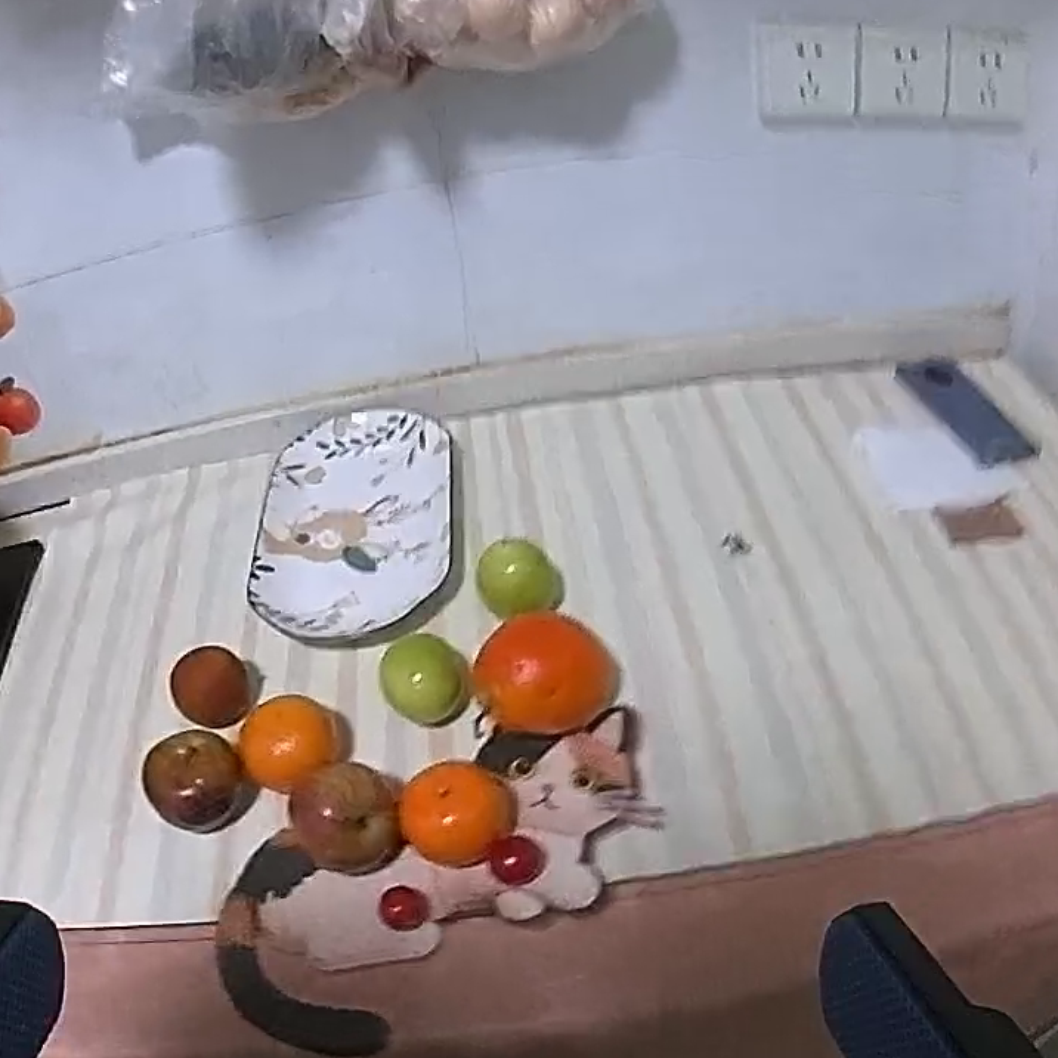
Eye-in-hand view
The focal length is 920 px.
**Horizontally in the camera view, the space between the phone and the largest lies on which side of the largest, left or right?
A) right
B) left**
A)

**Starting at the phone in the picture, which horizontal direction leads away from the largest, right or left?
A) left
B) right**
B)

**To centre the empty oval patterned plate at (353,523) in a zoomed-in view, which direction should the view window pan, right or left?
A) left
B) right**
A)

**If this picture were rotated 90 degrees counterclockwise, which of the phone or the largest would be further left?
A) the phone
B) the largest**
A)

